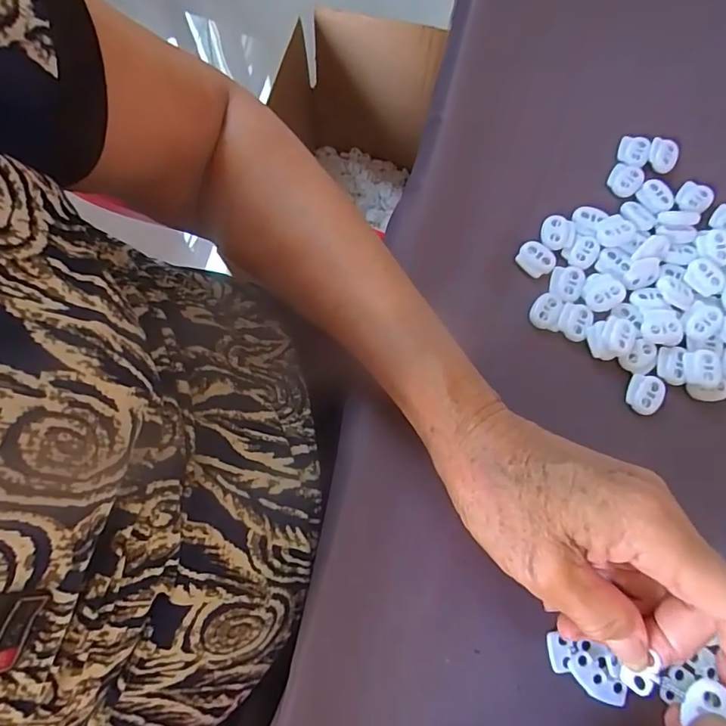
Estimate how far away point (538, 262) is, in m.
0.293
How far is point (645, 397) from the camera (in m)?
0.273
